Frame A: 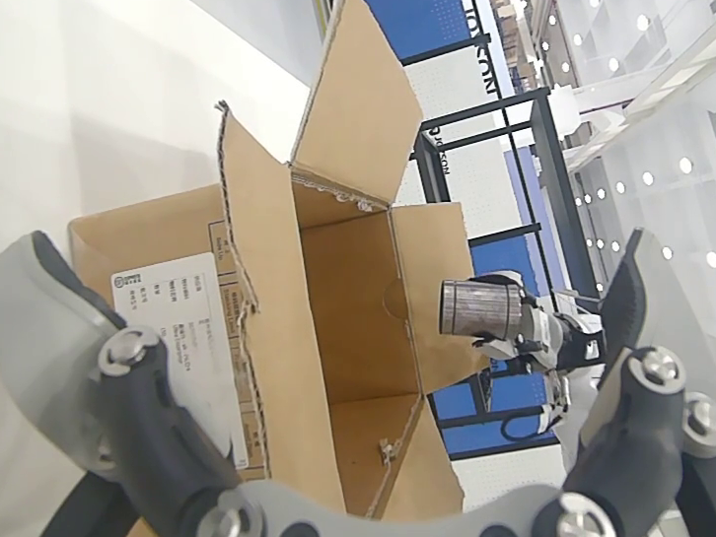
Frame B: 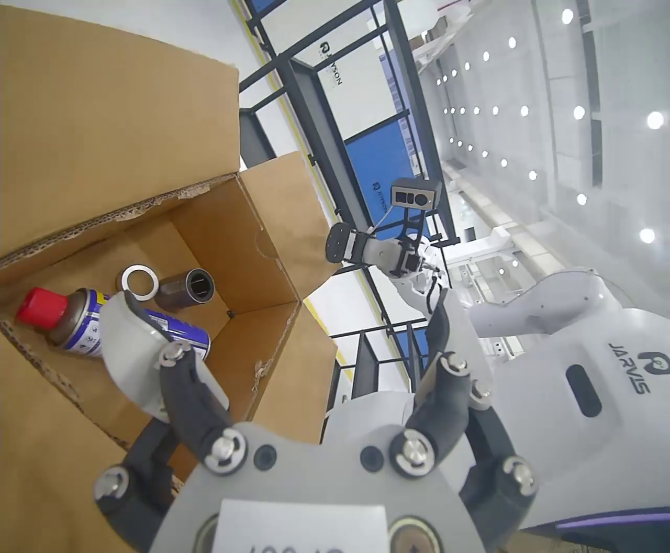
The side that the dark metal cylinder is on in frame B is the left.
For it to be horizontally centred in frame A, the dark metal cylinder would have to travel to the left.
